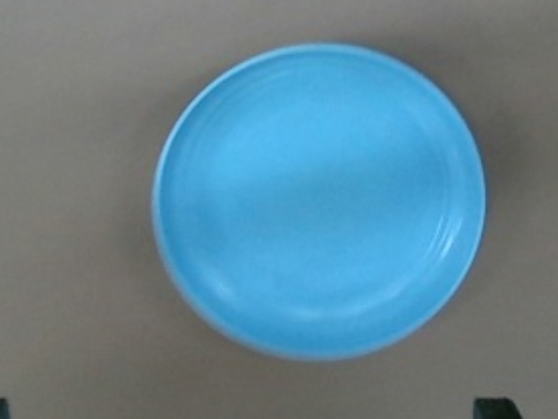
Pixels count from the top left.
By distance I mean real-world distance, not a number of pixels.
**Question:** What's the distance between the spot at pixel (405, 332) and the spot at pixel (409, 146)? A rough figure will do. Use a full sentence.
**Answer:** A string stretched from the spot at pixel (405, 332) to the spot at pixel (409, 146) would measure 115 millimetres.

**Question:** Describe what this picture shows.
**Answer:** A plain blue plate sits on a grey-brown surface, with small dark gripper tips just visible at the bottom corners.

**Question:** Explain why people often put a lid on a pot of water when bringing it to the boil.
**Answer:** A lid keeps heat and steam in, so the water boils sooner.

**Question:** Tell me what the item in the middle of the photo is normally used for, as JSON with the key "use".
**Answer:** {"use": "holding or serving food"}

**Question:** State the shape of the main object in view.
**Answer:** Round, with a raised rim

**Question:** Report the depth value at the spot at pixel (87, 260). A rough figure will do. Tell me briefly.
**Answer:** The spot at pixel (87, 260) sits 510 millimetres from the camera.

**Question:** If you stretched a string from the blue plate at (318, 203) straight to the spot at pixel (470, 347), how long would it be? A rough figure will do. Use a full sentence.
**Answer:** The estimated distance from the spot at pixel (470, 347) to the blue plate at (318, 203) is 143 millimetres.

**Question:** How far away does the blue plate at (318, 203) sit from the point where this was shot? A rough figure will do. Use a full sentence.
**Answer:** Along the camera's viewing axis, the blue plate at (318, 203) is 488 millimetres out.

